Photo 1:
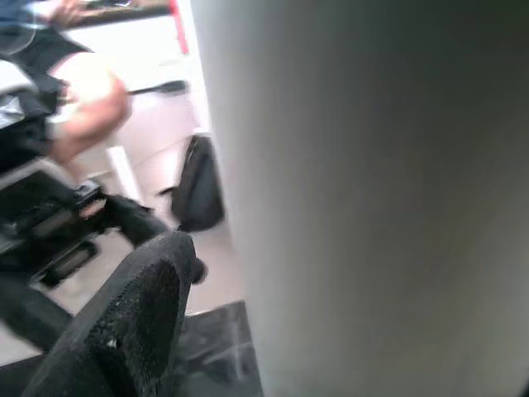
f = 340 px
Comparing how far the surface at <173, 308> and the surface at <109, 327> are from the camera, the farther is the surface at <173, 308>.
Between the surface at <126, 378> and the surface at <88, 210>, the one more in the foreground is the surface at <126, 378>.
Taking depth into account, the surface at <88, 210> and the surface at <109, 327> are 171 millimeters apart.
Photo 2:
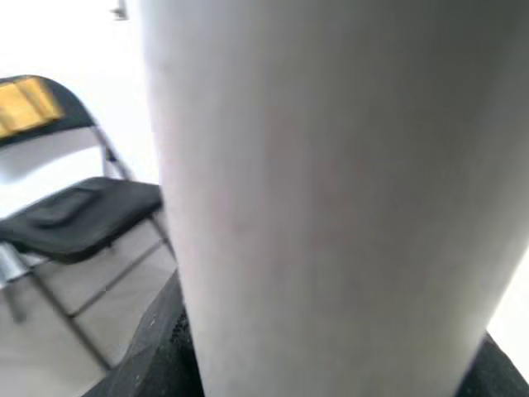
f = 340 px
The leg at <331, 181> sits 38 millimeters from the camera.
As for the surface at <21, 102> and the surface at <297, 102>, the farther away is the surface at <21, 102>.
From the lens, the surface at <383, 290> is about 43 millimeters away.
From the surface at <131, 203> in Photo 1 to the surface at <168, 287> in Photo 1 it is 171 millimeters.
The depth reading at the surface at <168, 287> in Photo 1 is 80 millimeters.
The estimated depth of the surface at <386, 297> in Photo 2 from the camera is 44 millimeters.
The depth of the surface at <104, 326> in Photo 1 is 62 millimeters.
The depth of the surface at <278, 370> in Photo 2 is 55 millimeters.
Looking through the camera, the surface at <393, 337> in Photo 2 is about 48 millimeters away.
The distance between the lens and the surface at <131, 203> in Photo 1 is 236 millimeters.
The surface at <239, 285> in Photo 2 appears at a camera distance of 47 millimeters.
